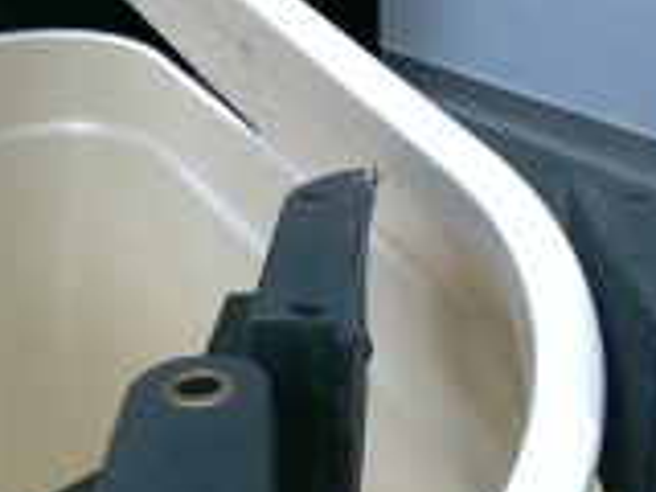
camera-to-spot at pixel (96, 108) minus camera-to-spot at pixel (588, 280)?
Answer: 119 millimetres.
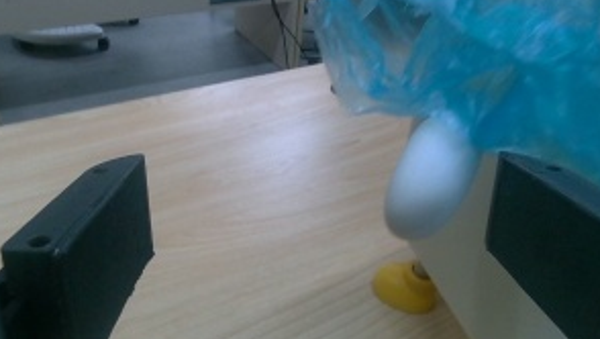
camera-to-white bin wall at (476, 284) minus camera-to-bag at (558, 31)?
Answer: 95 millimetres.
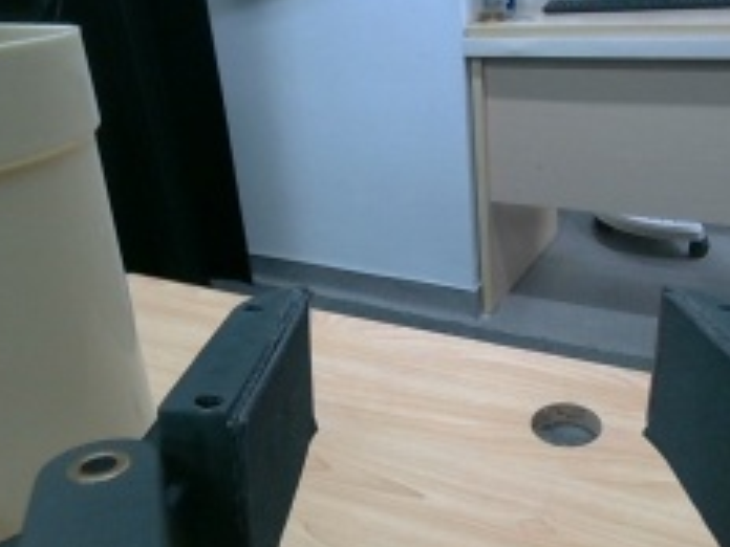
camera-to-spot at pixel (652, 271) minus camera-to-spot at pixel (325, 337)?
Answer: 1275 millimetres.
